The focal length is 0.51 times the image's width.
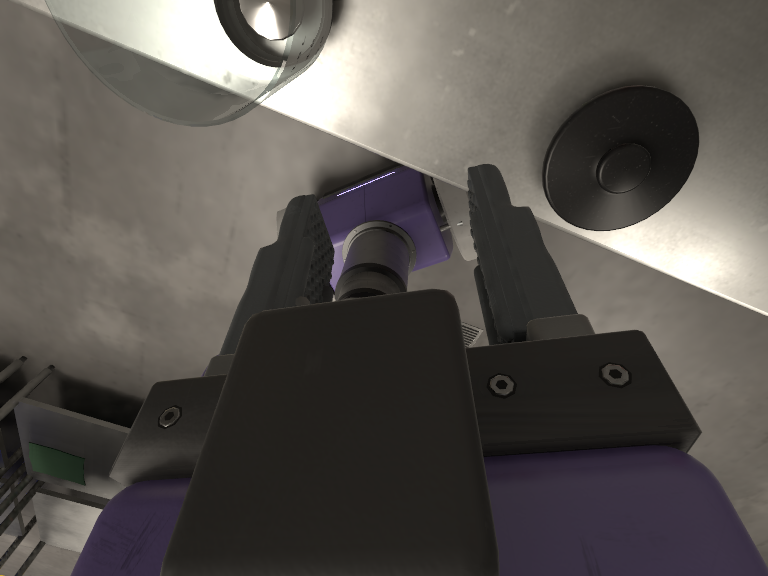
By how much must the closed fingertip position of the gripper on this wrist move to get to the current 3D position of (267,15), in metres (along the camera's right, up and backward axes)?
(-0.109, 0.215, -0.209)

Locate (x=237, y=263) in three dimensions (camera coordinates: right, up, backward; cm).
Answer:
(-56.6, 9.5, -157.2)

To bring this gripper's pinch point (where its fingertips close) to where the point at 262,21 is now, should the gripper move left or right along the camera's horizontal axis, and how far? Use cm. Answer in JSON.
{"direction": "left", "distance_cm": 11.4}

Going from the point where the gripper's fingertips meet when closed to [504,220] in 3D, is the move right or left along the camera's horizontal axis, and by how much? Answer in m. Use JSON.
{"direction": "right", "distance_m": 0.029}

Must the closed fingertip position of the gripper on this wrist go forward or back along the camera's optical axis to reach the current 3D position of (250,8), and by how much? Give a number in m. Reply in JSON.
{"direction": "forward", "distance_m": 0.208}

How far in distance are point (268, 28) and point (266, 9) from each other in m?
0.015

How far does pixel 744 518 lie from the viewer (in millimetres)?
2194

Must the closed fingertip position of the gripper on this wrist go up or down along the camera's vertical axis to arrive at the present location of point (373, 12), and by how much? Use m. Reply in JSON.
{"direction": "up", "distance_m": 0.230}

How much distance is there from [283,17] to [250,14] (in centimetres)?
3.0

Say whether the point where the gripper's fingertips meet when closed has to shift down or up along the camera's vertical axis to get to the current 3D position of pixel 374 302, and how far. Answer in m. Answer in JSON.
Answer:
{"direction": "down", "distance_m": 0.031}

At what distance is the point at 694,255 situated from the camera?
48.8cm

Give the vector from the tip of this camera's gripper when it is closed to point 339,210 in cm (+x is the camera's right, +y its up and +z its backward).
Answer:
(-12.8, 18.7, -97.6)

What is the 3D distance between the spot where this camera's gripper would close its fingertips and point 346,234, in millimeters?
921

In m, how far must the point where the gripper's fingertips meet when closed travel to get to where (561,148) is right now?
0.330

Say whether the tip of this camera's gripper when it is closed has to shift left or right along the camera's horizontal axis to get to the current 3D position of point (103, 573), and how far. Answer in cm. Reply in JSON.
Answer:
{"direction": "left", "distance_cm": 4.4}

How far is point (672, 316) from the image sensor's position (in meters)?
1.541

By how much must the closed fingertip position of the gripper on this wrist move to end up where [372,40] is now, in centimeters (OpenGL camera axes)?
(-1.6, 21.2, -24.0)

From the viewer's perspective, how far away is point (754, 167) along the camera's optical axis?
0.429m

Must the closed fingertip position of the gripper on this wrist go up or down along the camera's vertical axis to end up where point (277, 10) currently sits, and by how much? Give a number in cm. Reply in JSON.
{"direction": "up", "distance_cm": 21.8}
